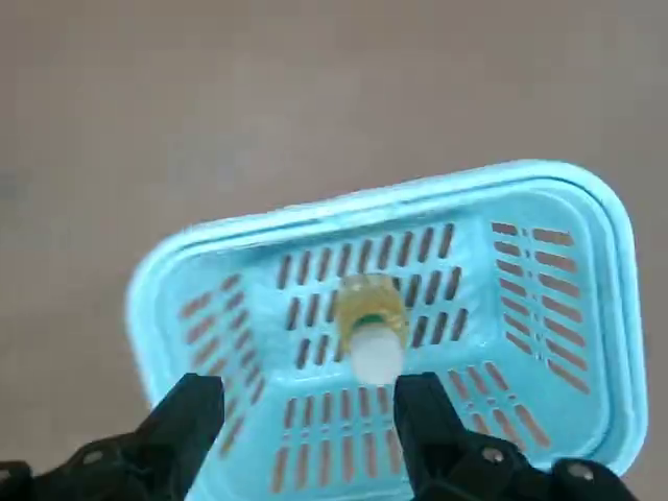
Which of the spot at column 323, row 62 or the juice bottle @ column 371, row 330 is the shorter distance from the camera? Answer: The juice bottle @ column 371, row 330
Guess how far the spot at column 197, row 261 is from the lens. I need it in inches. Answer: 10.4in
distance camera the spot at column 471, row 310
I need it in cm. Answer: 43.8cm
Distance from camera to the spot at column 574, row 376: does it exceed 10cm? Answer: Yes
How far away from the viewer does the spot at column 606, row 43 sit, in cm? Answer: 39.7cm
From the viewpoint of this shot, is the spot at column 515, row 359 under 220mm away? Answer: No
